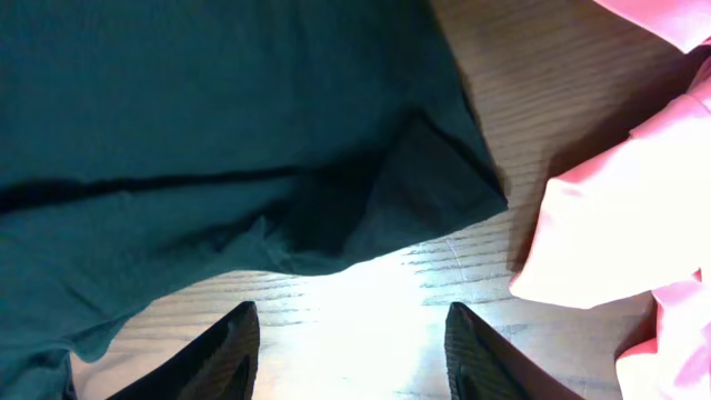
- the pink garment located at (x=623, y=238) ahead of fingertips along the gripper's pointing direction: 6.2 centimetres
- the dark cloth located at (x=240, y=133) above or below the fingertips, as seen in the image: above
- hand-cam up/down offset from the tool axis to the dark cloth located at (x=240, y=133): 2.3 centimetres up
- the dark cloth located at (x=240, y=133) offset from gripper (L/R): 5.9 centimetres to the left
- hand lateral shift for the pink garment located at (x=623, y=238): 11.7 centimetres to the right
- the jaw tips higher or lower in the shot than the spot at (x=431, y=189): lower
